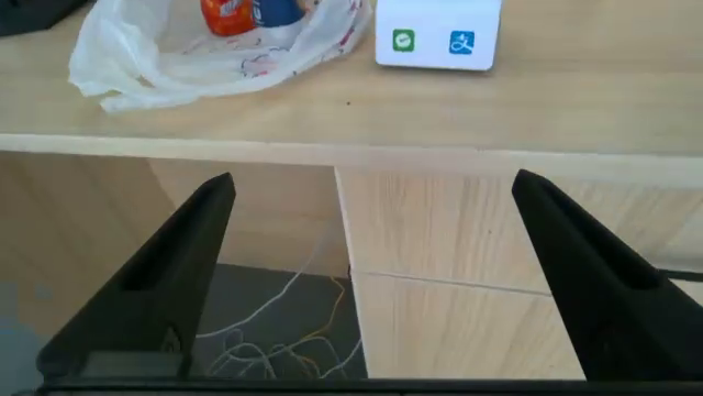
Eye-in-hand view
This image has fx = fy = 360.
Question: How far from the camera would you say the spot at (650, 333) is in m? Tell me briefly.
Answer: I'd estimate 0.067 meters.

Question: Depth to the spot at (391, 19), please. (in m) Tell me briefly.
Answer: The spot at (391, 19) sits about 0.288 meters away.

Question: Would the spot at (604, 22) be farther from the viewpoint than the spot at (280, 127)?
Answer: Yes.

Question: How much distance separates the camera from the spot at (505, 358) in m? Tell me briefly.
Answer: 0.497 meters or so.

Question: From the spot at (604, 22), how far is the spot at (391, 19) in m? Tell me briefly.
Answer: About 0.228 meters.

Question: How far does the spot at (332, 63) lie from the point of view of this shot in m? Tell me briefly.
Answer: About 0.337 meters.

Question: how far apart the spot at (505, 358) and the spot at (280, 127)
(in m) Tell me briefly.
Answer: About 0.445 meters.

